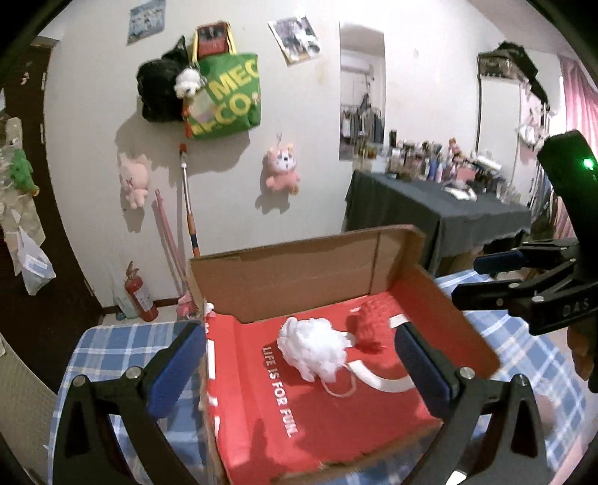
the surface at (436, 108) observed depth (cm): 111.1
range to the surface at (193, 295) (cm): 27.8
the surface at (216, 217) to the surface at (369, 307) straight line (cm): 106.3
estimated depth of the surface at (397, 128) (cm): 115.3
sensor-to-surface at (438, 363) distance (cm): 7.1
